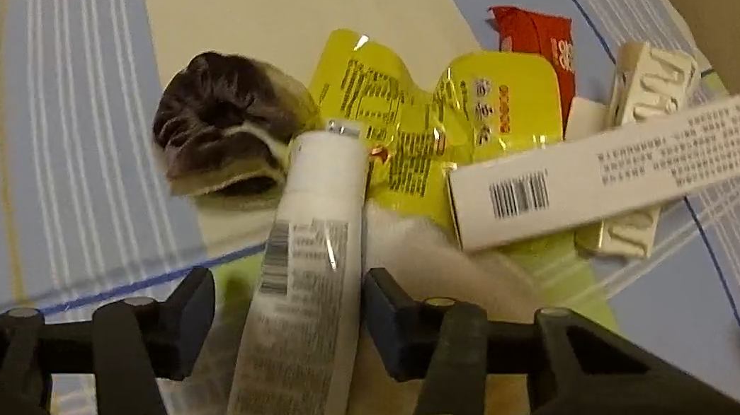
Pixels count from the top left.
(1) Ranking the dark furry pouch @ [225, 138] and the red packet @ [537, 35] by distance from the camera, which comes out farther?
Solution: the red packet
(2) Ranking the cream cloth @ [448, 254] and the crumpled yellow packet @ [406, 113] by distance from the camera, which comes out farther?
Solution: the crumpled yellow packet
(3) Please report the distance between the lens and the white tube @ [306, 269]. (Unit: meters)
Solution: 0.166 m
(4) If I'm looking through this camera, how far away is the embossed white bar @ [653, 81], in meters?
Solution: 0.166 m
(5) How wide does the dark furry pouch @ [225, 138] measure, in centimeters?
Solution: 5.2 cm
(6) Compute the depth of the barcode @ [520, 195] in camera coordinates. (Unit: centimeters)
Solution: 14.9 cm
